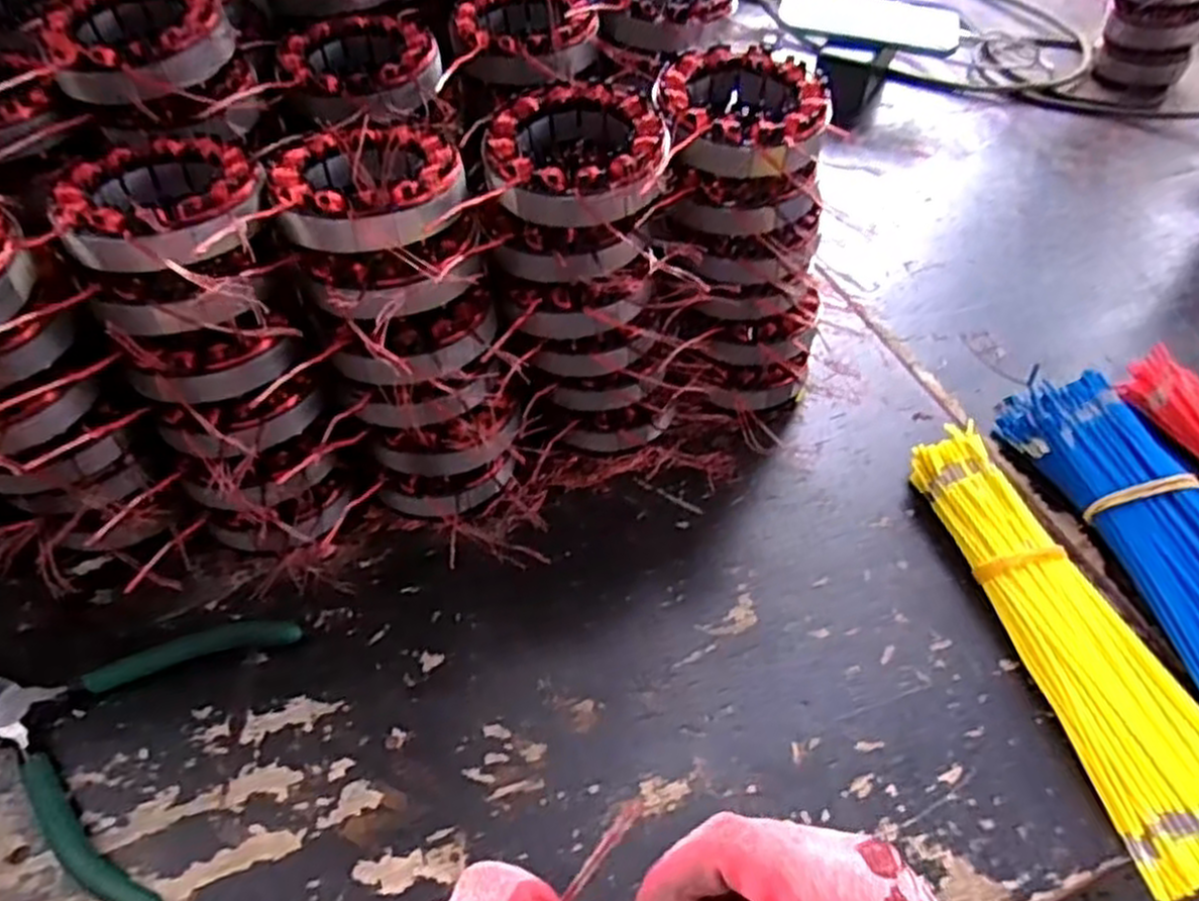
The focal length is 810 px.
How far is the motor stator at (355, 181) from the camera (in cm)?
37.9
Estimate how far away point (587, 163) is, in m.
0.38
